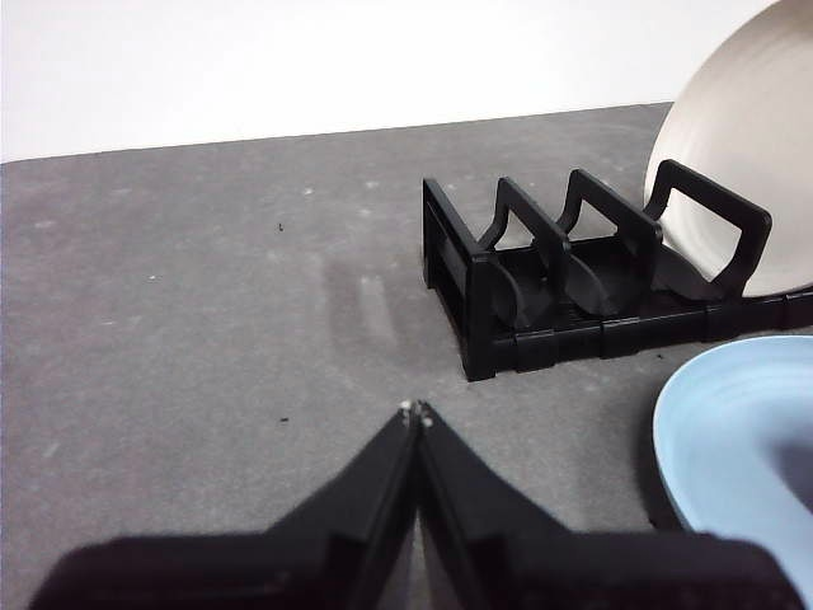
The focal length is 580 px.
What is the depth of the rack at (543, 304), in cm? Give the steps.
True size ≈ 21.2 cm
Edges: (427, 283), (770, 227)
Apparent size = sqrt((770 - 427)^2 + (283 - 227)^2) = 348 px
Distance = focal length * true size / apparent size = 580 * 21.2 / 348 = 35.3 cm
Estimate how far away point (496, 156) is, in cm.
65.8
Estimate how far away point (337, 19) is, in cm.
70.4
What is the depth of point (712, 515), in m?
0.245
